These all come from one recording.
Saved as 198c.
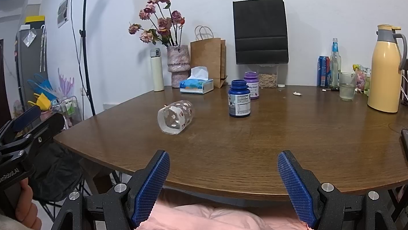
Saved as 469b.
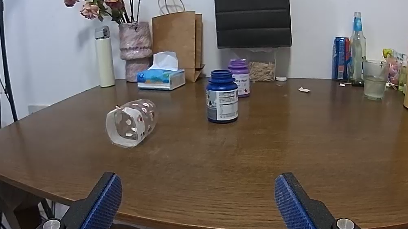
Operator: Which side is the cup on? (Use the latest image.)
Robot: left
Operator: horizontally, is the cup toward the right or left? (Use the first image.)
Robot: right
